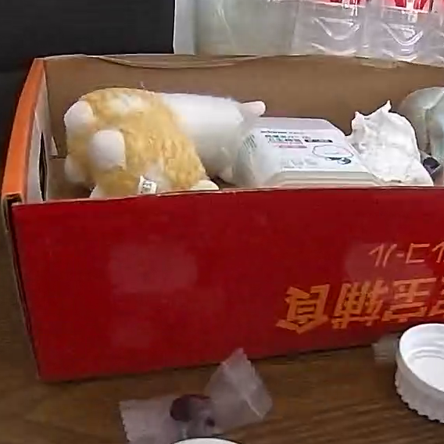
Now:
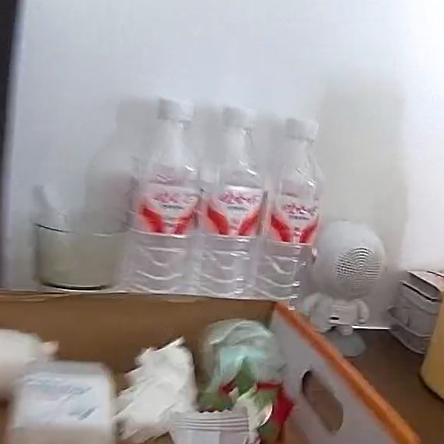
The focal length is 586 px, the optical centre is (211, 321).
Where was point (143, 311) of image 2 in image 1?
[340, 77]
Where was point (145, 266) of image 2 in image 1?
[320, 38]
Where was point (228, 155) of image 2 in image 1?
out of view
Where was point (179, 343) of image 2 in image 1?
[388, 108]
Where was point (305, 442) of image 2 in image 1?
out of view
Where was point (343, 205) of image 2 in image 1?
out of view
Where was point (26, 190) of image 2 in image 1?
out of view
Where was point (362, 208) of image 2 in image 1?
out of view
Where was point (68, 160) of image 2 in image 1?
out of view
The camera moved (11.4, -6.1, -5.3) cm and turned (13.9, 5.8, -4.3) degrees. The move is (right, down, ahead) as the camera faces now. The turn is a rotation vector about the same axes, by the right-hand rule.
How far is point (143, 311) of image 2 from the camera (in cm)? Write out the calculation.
In image 1: (340, 77)
Lens distortion: too large to triangulate
Depth ≈ 46.4 cm
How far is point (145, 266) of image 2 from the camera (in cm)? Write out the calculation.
In image 1: (320, 38)
Lens distortion: too large to triangulate
Depth ≈ 52.9 cm
